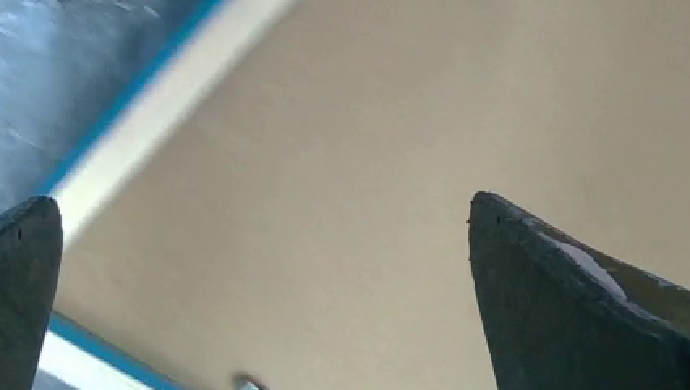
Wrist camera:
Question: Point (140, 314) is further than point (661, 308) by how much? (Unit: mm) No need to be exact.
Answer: 174 mm

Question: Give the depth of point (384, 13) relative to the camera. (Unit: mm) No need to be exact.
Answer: 239 mm

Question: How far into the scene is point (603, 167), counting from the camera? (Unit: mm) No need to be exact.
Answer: 301 mm

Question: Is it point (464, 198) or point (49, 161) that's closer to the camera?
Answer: point (49, 161)

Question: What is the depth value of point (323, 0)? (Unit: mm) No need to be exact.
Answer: 231 mm

